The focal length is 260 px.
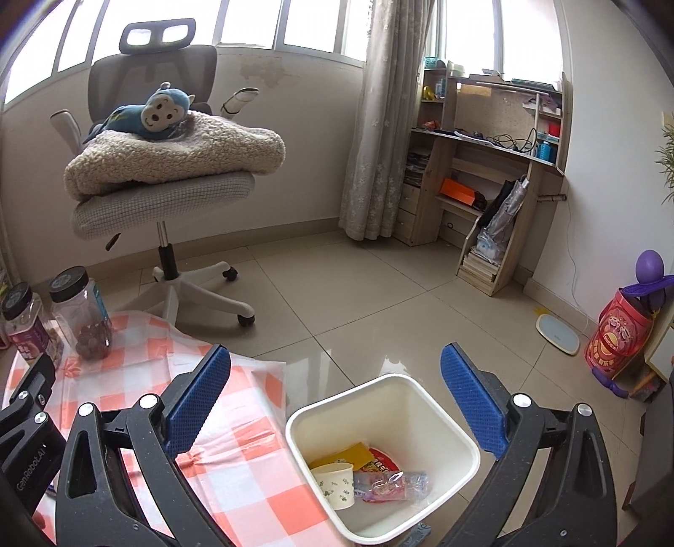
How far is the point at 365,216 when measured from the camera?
1396mm

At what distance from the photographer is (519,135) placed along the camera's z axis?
1.080 m

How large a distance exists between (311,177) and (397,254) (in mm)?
664

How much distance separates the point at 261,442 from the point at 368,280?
37.81 inches

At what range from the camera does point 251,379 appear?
379 millimetres

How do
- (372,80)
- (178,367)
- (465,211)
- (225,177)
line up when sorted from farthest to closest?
1. (465,211)
2. (372,80)
3. (225,177)
4. (178,367)

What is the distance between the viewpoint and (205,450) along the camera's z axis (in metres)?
0.253

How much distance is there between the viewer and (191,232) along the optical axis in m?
1.175

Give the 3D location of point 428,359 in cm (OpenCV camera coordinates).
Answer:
(30.2, 27.8, 79.5)

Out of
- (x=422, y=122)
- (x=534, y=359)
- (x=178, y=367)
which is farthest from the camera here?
(x=422, y=122)

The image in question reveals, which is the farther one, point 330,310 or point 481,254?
point 481,254

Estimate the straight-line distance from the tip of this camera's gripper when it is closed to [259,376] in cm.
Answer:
34.2

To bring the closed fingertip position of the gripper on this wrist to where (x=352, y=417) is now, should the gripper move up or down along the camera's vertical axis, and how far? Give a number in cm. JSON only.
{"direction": "down", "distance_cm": 20.5}

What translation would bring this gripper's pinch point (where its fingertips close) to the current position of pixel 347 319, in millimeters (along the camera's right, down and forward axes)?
(36, 125, 810)

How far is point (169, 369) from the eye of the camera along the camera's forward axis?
0.345 m

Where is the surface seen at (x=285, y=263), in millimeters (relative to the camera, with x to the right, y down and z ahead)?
(-252, -59, 1251)

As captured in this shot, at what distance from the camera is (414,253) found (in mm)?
1487

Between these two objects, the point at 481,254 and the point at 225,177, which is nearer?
the point at 225,177

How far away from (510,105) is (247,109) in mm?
1501

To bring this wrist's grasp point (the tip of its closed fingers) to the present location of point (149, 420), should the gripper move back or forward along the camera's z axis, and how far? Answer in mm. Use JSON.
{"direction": "back", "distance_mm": 77}

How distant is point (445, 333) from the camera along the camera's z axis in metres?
0.914

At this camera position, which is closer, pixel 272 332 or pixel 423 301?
pixel 272 332

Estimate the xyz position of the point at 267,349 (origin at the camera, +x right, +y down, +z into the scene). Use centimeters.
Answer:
(-21.8, 23.1, 77.1)

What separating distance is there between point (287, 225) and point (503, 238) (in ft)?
3.783

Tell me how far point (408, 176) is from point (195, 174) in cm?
126.6

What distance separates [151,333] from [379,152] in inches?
49.75

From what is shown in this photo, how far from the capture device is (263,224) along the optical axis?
139.3 centimetres
